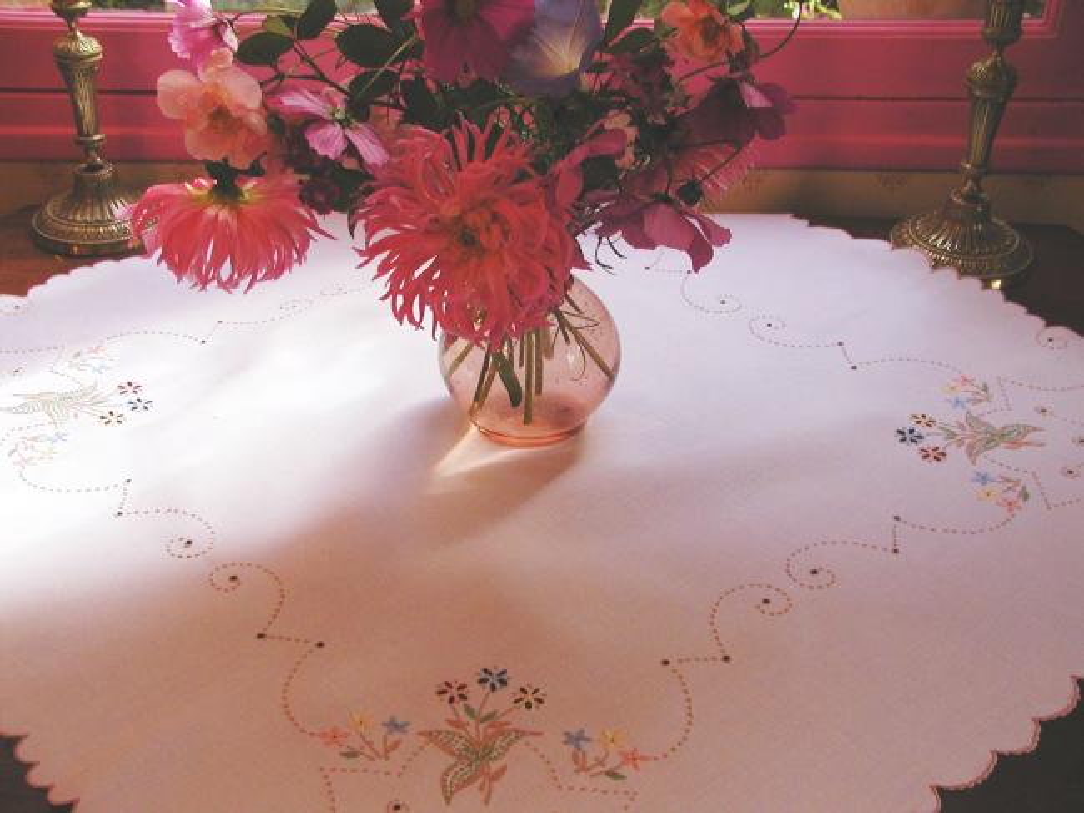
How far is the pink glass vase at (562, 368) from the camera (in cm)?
107.6
